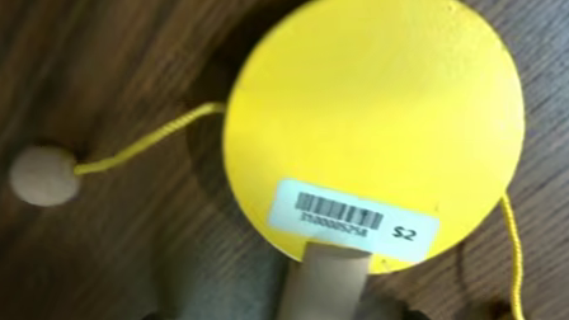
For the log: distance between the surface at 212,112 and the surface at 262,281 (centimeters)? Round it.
4 cm

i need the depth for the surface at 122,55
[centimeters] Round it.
7 cm

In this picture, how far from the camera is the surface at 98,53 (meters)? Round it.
0.07 m

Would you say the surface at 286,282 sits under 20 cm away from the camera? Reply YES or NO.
YES

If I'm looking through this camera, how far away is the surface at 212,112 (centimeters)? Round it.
7 cm

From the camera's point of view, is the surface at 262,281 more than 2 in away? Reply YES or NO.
YES

